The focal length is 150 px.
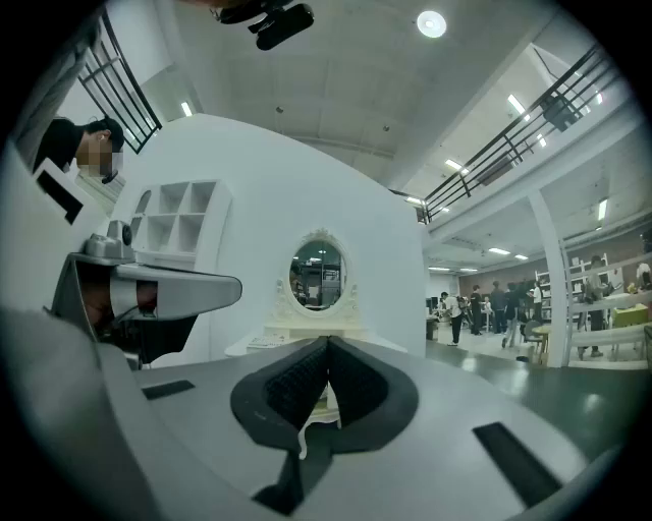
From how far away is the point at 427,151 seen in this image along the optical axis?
10.724ft

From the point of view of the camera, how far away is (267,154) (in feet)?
4.452

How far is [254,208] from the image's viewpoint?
1220 mm

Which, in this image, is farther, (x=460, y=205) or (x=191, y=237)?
(x=460, y=205)

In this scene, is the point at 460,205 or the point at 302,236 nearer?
the point at 302,236

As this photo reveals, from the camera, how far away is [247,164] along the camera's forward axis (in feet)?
4.233

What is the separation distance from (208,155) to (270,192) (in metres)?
0.974

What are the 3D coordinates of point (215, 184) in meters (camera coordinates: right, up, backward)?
(-0.905, 0.614, -0.979)

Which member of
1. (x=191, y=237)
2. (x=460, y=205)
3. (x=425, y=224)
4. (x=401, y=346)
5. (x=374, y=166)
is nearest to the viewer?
(x=191, y=237)

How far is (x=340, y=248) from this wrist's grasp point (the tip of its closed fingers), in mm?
1163

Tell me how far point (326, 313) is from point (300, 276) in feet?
1.177

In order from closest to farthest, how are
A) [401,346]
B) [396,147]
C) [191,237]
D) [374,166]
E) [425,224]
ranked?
[191,237] < [401,346] < [425,224] < [396,147] < [374,166]

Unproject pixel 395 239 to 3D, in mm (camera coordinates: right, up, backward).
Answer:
(637, 216, -1408)

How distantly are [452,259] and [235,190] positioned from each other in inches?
230.73

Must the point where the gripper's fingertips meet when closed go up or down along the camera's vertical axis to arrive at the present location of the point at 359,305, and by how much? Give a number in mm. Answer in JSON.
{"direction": "down", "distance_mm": 299}

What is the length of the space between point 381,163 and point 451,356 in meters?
5.940

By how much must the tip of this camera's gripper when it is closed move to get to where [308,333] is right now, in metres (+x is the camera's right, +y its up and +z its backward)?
(-0.147, -0.459, -0.932)

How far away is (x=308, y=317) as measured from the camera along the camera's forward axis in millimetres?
1101

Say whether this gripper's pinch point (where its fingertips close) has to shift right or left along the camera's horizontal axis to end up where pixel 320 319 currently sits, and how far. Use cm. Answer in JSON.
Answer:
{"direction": "left", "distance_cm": 6.3}

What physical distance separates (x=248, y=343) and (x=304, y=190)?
1.274 meters

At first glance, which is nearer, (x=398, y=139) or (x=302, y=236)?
(x=302, y=236)

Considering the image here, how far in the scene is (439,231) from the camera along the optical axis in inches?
123.91

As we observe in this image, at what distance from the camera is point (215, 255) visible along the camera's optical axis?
1079 millimetres

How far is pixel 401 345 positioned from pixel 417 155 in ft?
16.402

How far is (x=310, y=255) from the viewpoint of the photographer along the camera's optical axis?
4.103ft

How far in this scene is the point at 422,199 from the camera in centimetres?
368.8

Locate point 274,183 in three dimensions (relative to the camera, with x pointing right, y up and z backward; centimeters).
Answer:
(-51.3, 73.1, -129.7)
